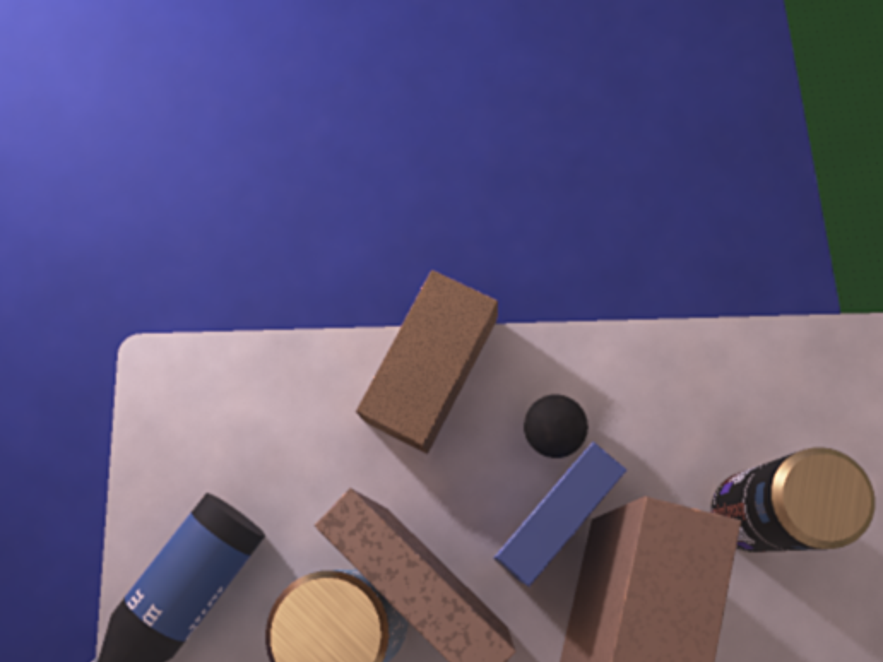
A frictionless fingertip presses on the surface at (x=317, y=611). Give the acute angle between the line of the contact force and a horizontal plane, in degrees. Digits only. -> 90
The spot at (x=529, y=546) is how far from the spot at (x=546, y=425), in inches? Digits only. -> 5.5
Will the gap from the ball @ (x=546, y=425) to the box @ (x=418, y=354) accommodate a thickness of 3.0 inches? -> No
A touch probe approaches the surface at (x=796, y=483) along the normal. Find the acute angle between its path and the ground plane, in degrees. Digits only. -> 90
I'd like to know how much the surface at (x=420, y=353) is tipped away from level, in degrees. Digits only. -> 0
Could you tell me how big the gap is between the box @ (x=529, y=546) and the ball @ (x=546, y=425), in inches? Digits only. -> 0.3
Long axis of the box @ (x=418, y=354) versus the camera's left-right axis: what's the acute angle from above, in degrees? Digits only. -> 63
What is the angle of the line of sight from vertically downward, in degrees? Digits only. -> 16
